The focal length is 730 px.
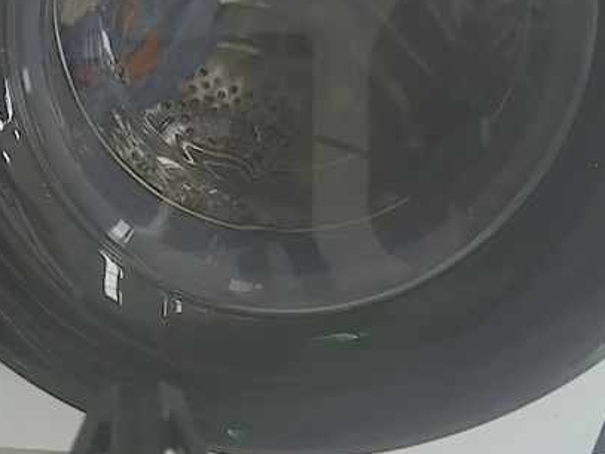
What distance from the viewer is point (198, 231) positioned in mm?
442

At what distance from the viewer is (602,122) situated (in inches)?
15.12

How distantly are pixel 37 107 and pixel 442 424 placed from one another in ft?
0.936

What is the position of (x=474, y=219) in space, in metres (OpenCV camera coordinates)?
(0.090, -0.003, 0.418)

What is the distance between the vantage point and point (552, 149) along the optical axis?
15.58 inches

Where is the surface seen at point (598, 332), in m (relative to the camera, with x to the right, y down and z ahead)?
(0.150, 0.056, 0.407)

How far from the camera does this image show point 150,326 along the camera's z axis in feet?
1.352

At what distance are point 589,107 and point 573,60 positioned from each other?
2.4 cm

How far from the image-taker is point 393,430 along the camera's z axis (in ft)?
1.403

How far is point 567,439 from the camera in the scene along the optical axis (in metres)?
0.501

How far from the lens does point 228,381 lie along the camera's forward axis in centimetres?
42.2

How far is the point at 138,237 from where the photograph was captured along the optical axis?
0.421 metres

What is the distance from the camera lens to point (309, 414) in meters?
0.430

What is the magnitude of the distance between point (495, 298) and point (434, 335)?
37 mm

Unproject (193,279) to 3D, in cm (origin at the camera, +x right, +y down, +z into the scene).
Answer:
(-6.4, 3.1, 42.9)

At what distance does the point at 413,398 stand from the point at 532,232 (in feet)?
0.360

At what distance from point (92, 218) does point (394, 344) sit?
0.610 ft
